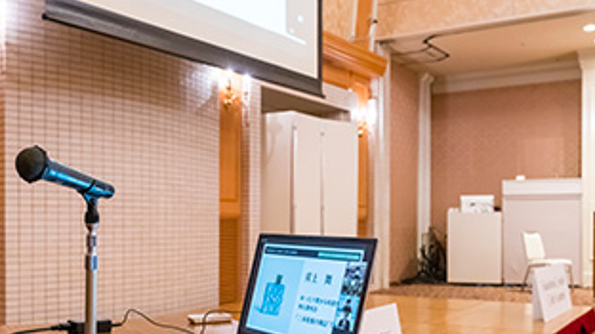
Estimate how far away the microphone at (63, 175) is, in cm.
119.9
